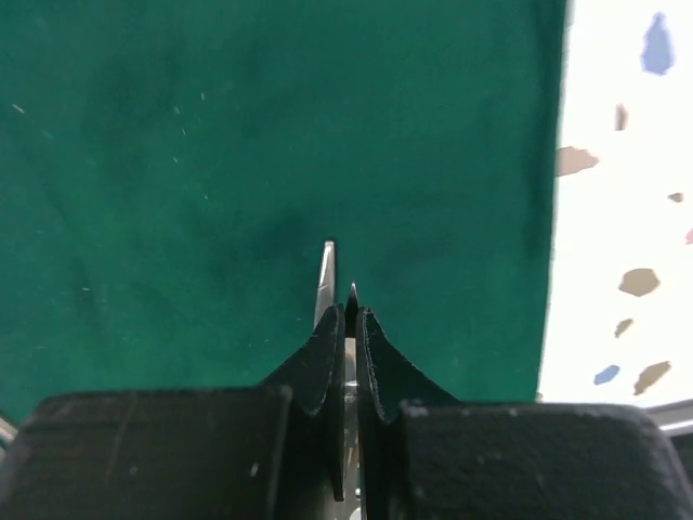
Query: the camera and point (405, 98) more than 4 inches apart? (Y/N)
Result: Y
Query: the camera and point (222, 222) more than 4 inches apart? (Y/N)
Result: Y
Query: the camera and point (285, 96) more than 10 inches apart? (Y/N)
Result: N
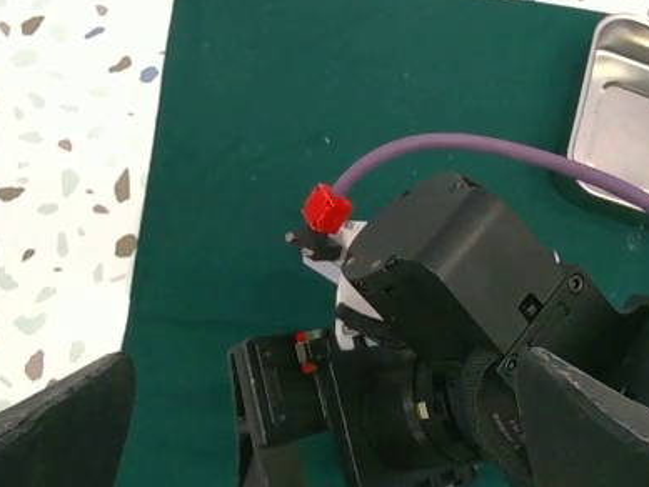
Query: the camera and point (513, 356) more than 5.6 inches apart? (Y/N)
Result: Y
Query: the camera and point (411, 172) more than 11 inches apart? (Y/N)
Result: Y
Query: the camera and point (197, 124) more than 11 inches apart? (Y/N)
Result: Y
